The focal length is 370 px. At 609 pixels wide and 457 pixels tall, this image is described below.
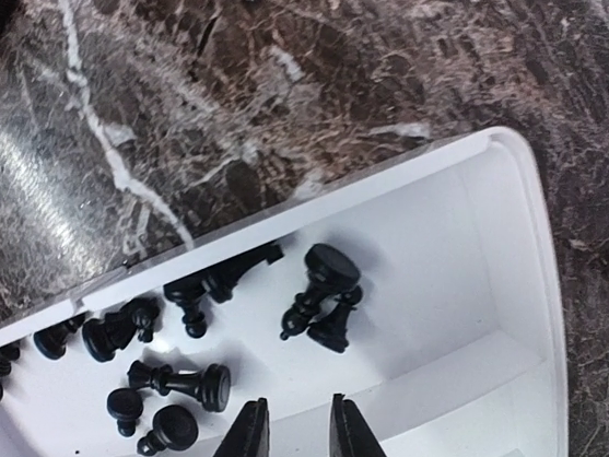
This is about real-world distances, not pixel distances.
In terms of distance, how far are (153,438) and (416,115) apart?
6.62 inches

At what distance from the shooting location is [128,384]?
13.7cm

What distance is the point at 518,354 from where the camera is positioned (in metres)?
0.12

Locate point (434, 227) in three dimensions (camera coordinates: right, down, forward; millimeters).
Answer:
(48, 0, 132)

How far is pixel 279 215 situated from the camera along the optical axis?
0.09 metres

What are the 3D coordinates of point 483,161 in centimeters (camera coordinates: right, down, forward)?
(5.6, -2.1, 10.7)

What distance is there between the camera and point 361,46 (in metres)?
0.13

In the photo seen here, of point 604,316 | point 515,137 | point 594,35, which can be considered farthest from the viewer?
point 604,316

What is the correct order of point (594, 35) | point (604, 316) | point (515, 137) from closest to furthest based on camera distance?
point (515, 137)
point (594, 35)
point (604, 316)

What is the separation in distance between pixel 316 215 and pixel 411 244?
0.183 ft

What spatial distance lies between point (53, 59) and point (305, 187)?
119mm

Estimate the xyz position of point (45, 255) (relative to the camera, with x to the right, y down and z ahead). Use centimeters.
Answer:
(-10.9, 1.1, 13.2)

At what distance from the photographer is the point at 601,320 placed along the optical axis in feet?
0.49

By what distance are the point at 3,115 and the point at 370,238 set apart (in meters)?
0.16

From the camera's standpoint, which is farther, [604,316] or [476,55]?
[604,316]

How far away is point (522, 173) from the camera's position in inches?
3.66

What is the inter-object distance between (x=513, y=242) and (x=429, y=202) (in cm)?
3.4

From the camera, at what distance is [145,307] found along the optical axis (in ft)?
0.42

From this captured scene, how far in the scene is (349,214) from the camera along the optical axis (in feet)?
0.43

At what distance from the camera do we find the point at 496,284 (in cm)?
13.1

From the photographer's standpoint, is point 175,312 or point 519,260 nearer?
point 519,260

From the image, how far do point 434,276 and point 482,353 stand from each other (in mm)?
38
